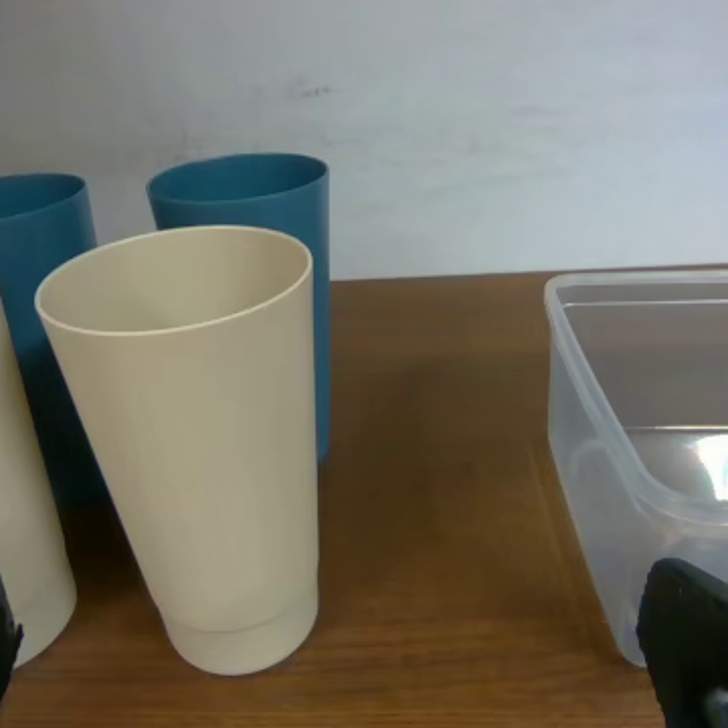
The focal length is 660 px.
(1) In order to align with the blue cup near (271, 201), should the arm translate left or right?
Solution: left
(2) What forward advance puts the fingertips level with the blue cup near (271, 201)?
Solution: approximately 21.7 cm
